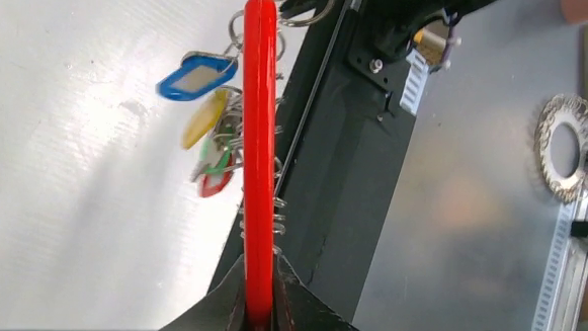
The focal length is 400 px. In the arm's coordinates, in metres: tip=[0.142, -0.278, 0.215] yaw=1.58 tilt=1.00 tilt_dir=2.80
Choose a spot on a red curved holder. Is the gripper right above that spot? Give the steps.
Red curved holder: pixel (260, 12)
Where the gripper would land: (147, 243)
Gap right in the picture ≈ -0.028 m (as if seen from straight overhead; perspective puts the point's pixel right of the landing spot)
Gap up in the picture ≈ 0.062 m
Picture right, in the arm's axes = (cos(yaw), sin(yaw)) = (cos(1.58), sin(1.58)) = (-0.009, 1.000)
Picture up, in the arm's axes = (-sin(yaw), cos(yaw)) = (-1.000, -0.009)
Move = gap right × picture right + gap up × picture up = -0.028 × (-0.009, 1.000) + 0.062 × (-1.000, -0.009) = (-0.062, -0.029) m
New position = tip + move = (0.142, -0.278) + (-0.062, -0.029) = (0.080, -0.307) m
Distance to move = √((-0.062)² + (-0.029)²) = 0.068 m
Lined up (within 0.02 m)? 0.068 ≥ 0.02, so no
